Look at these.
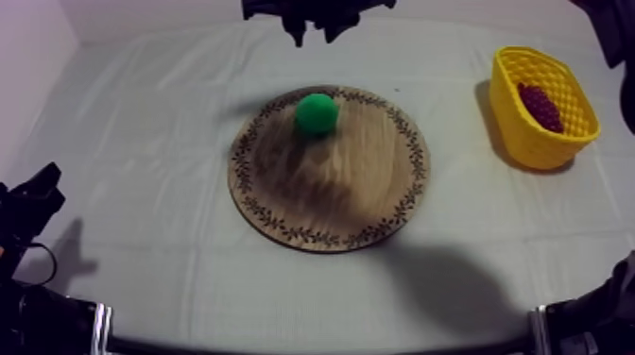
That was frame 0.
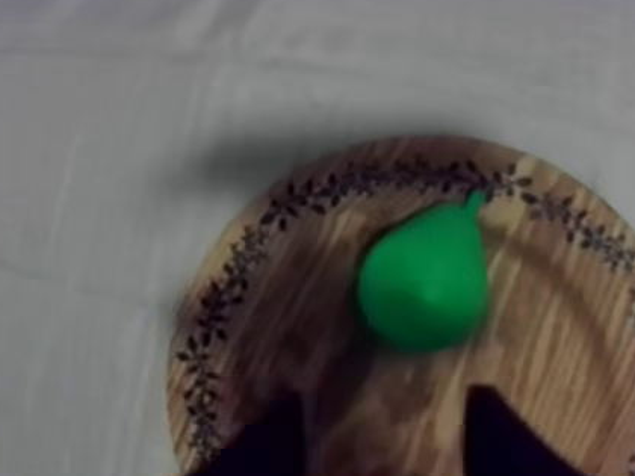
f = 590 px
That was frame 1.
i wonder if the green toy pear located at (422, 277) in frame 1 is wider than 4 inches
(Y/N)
N

